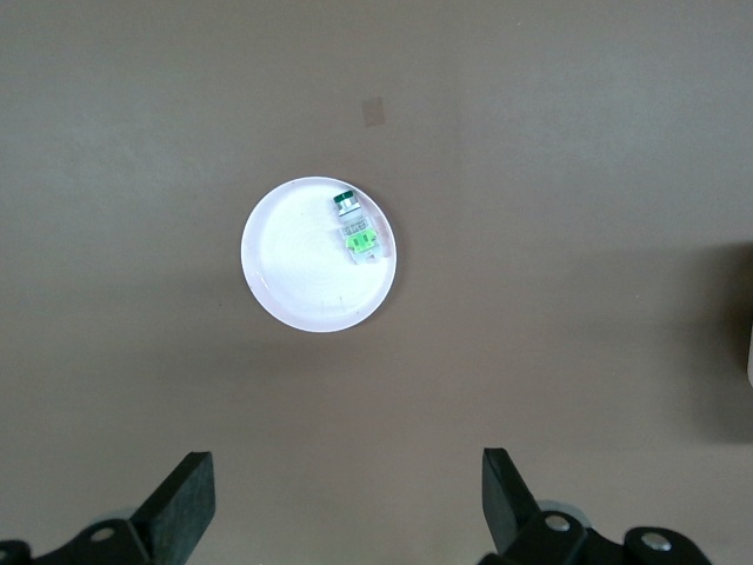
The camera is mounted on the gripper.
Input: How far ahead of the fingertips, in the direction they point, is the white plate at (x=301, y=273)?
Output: 401mm.
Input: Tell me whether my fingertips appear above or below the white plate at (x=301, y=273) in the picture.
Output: Below.
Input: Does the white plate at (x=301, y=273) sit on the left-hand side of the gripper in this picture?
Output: Yep.
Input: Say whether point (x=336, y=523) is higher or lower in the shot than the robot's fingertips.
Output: Lower.
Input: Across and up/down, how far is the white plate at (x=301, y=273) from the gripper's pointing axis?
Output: Left: 87mm, up: 44mm.
